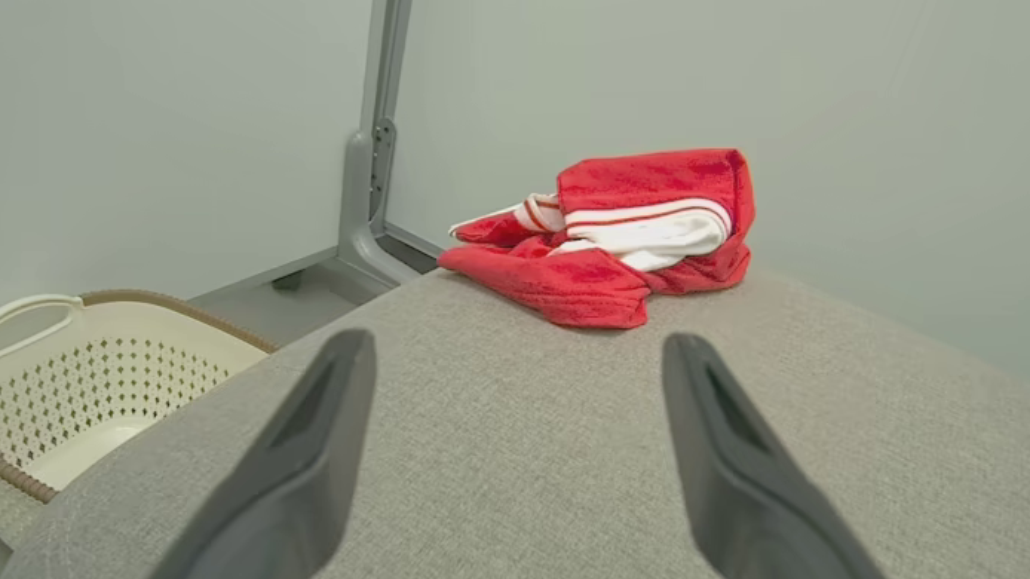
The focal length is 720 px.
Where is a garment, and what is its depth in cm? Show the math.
Position in the image: (644, 218)
Edges: (439, 259), (747, 230)
Apparent size = sqrt((747 - 439)^2 + (259 - 230)^2) = 309 px
Actual size: about 20.1 cm
Depth = focal length * actual size / apparent size = 720 * 20.1 / 309 = 46.8 cm
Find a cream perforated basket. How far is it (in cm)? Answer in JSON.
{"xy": [37, 404], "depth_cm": 70.0}
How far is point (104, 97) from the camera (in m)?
0.667
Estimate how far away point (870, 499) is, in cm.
32.3
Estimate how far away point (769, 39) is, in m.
0.778
